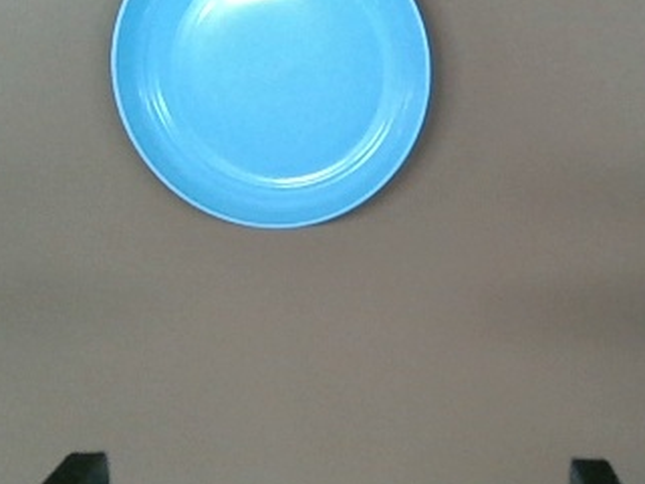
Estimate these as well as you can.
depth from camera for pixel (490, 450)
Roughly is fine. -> about 57 centimetres
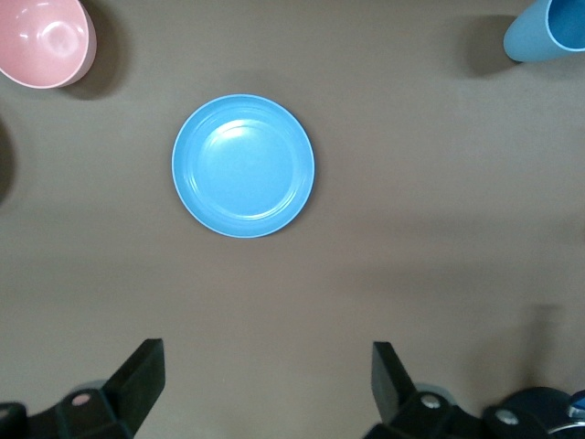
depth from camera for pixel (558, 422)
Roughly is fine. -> about 51 centimetres
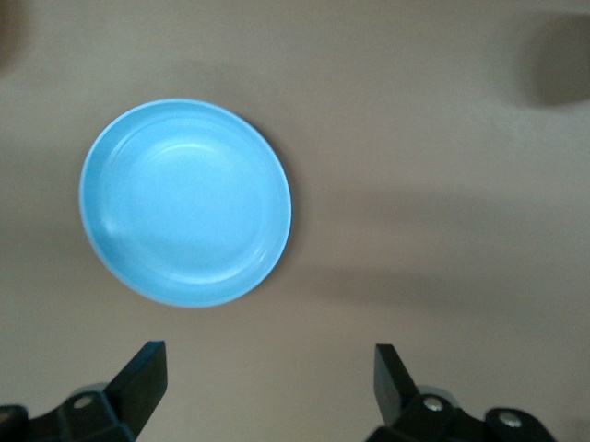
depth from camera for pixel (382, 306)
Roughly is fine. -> about 38 centimetres
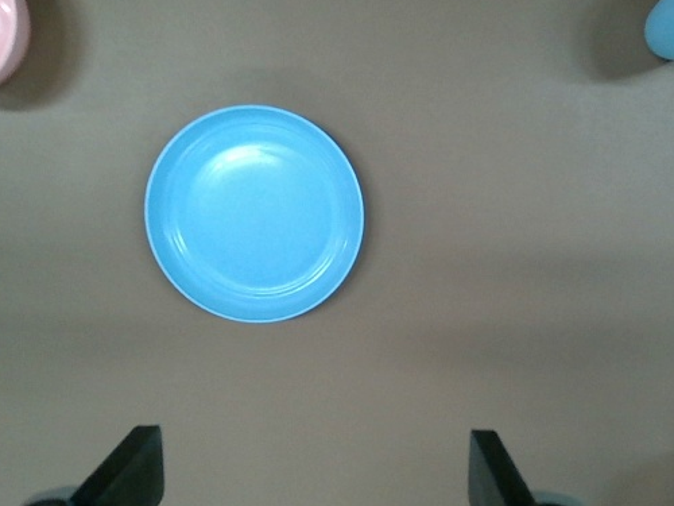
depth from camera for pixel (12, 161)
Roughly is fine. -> about 50 centimetres
